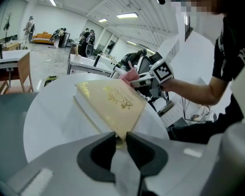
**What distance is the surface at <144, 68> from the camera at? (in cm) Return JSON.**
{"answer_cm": 105.3}

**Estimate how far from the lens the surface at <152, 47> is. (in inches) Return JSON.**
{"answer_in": 136.9}

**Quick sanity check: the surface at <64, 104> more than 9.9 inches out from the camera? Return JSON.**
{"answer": false}

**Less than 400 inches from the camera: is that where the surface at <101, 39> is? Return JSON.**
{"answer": true}

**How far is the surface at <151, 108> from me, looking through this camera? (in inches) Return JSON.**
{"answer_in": 15.6}

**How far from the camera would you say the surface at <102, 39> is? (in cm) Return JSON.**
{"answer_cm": 458.5}

